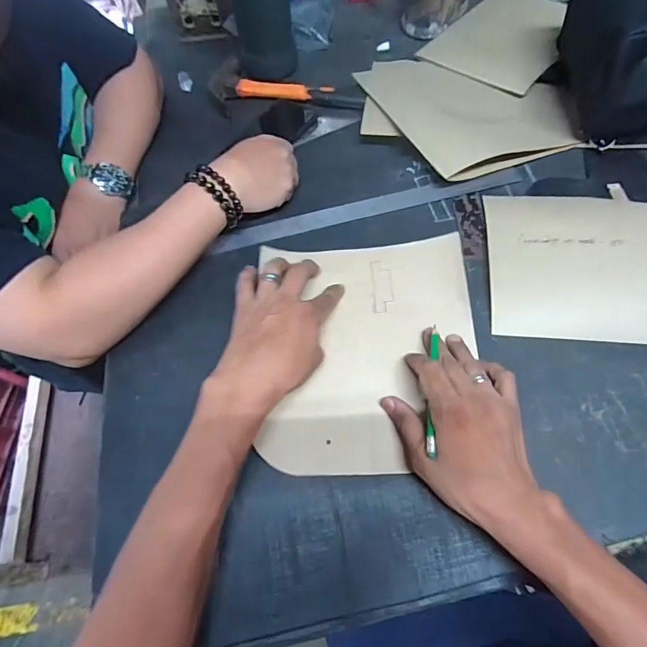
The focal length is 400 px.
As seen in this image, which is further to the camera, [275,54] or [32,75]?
[275,54]

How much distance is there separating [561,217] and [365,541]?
413 mm

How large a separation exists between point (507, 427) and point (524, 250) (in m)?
0.222

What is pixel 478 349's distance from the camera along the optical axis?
41.4 centimetres

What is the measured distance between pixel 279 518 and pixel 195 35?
0.877m

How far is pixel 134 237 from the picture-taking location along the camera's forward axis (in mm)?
431

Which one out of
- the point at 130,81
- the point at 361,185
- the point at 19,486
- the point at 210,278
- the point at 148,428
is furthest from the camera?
the point at 19,486

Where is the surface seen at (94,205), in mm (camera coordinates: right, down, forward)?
(-314, -163, 562)

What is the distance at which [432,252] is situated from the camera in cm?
45.1

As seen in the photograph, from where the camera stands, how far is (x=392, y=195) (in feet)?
1.722

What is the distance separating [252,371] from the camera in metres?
0.328

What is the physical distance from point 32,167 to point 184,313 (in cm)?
27.3

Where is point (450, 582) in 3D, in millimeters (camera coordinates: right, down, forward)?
(106, 216, 335)

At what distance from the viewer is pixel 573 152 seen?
20.95 inches

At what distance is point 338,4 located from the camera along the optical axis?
782 mm

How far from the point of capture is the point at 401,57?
0.670 meters

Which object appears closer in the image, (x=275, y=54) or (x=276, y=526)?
(x=276, y=526)

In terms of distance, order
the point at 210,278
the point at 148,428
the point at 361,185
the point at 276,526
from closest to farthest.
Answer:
the point at 276,526 < the point at 148,428 < the point at 210,278 < the point at 361,185

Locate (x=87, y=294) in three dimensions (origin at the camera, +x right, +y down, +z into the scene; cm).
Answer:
(-23.6, -2.9, 41.1)

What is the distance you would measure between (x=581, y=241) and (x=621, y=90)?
0.667ft

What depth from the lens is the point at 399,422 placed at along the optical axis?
376 millimetres

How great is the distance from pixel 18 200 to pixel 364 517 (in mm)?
517

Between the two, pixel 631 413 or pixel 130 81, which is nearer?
pixel 631 413
